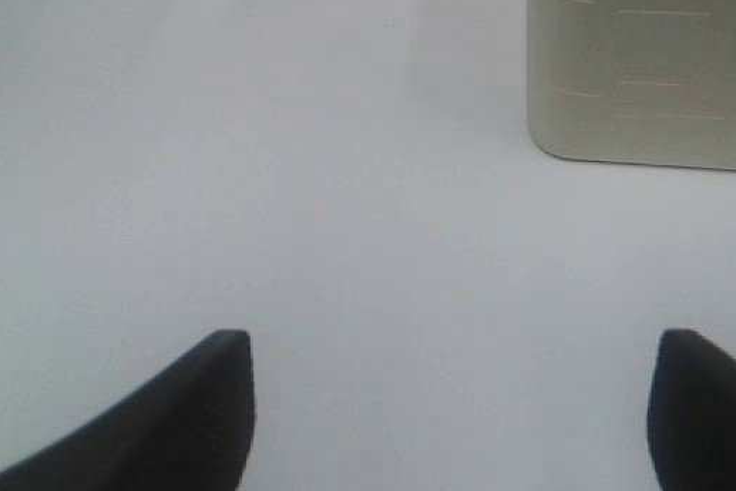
Query: Could you tell me the side and height adjustment to line the gripper up with the beige bin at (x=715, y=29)?
Result: right 14.4 cm; up 2.1 cm
Query: What forward distance along the gripper's pointing direction separates the fingertips from the beige bin?
Result: 28.0 cm
